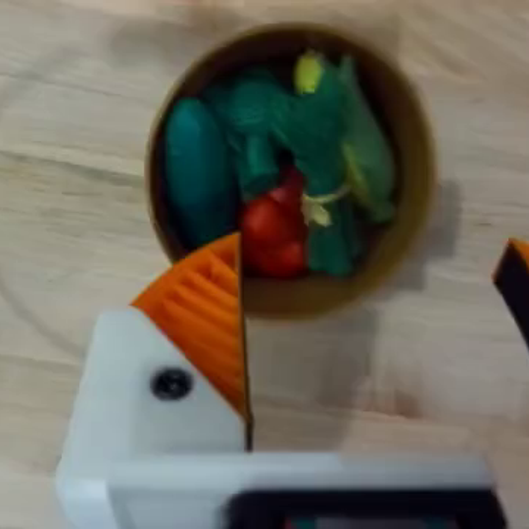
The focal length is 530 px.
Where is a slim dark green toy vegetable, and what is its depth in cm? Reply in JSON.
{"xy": [197, 174], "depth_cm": 28.0}
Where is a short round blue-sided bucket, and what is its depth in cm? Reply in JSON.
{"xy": [287, 162], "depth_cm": 29.6}
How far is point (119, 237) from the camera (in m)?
0.361
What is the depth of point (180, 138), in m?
0.276
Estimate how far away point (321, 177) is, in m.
0.290
